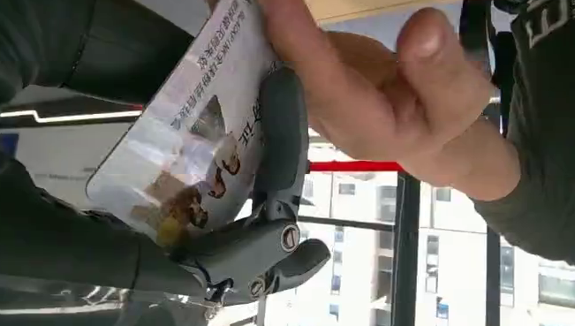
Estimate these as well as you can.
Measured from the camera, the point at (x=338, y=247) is 3.73 metres away.
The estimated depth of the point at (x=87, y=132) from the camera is 4.18 metres.
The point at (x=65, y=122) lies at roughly 4.42 metres from the camera.
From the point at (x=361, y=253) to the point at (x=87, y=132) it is 3.24 metres.
